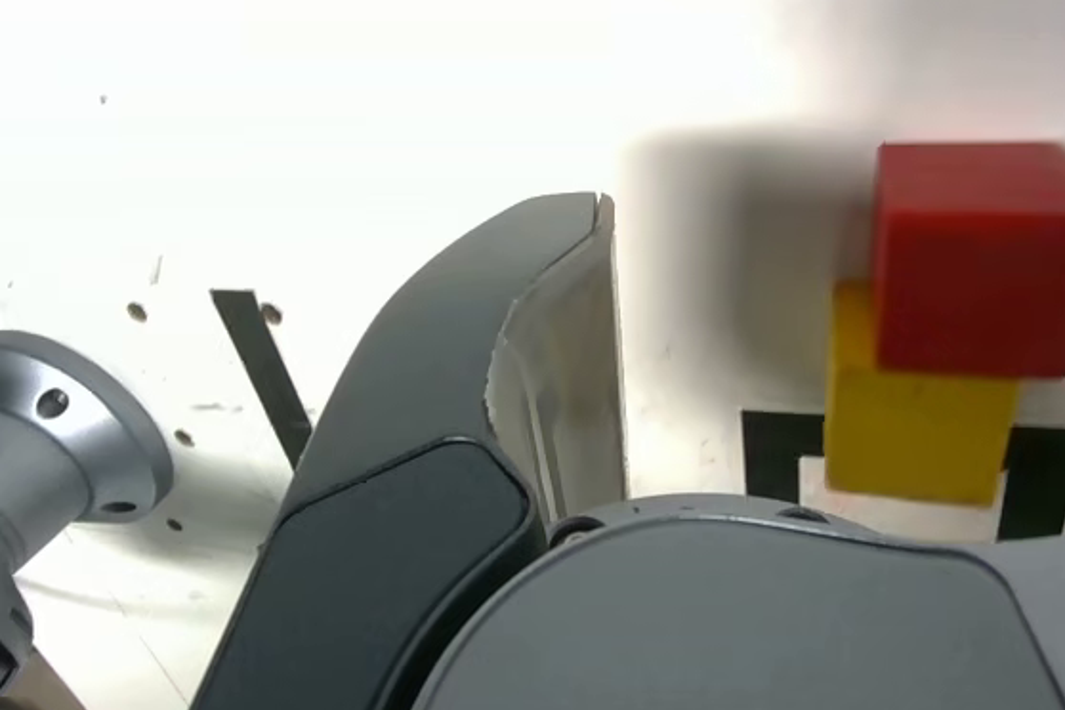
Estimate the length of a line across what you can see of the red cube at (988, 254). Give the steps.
Actual size ≈ 5.4 cm
Opposite edges: (985, 375), (991, 144)
Size in the image = sqrt((991 - 985)^2 + (375 - 144)^2) = 231 px
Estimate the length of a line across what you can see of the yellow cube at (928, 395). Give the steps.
Actual size ≈ 4.2 cm
Opposite edges: (826, 385), (1016, 404)
Size in the image = sqrt((1016 - 826)^2 + (404 - 385)^2) = 191 px
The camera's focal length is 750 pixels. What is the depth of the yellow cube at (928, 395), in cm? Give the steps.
Depth = focal length * actual size / size in the image = 750 * 4.2 / 191 = 16.5 cm
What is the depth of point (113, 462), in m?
0.318
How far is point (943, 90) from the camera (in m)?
0.175
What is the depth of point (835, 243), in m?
0.201
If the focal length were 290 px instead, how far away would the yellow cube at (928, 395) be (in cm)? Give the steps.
Depth = focal length * actual size / size in the image = 290 * 4.2 / 191 = 6.4 cm
